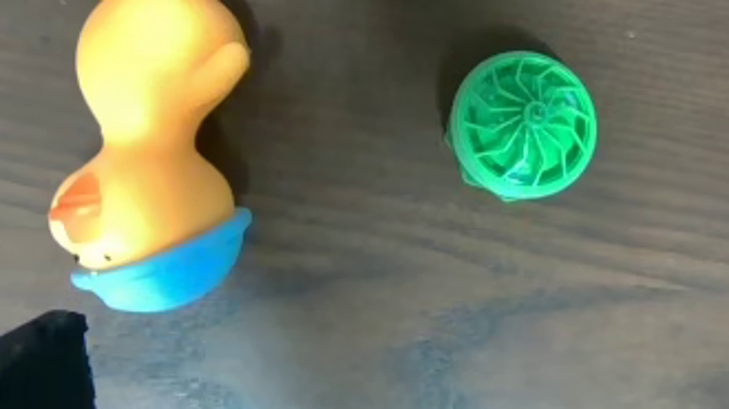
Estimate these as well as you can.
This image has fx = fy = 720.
### A person stands across from the camera looking straight at it. To that person, is the green ball at (522, 120) on the right or left side of the yellow duck at (153, 142)?
1: left
2: right
1

### Splitting the image down the middle and listing items per half, on which half's list, right or left, does the green ball at (522, 120) appear?
1: right
2: left
1

